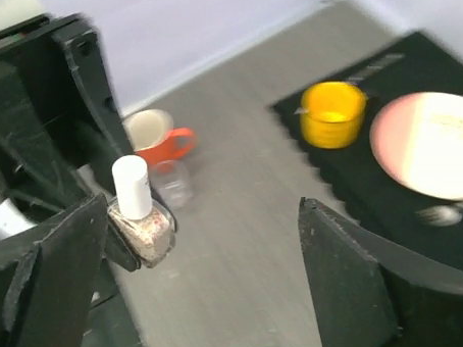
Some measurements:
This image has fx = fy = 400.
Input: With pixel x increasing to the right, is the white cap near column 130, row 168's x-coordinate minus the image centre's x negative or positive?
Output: negative
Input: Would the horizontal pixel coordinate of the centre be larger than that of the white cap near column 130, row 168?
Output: yes
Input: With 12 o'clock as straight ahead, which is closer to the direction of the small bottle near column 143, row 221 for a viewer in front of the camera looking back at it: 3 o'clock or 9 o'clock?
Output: 3 o'clock
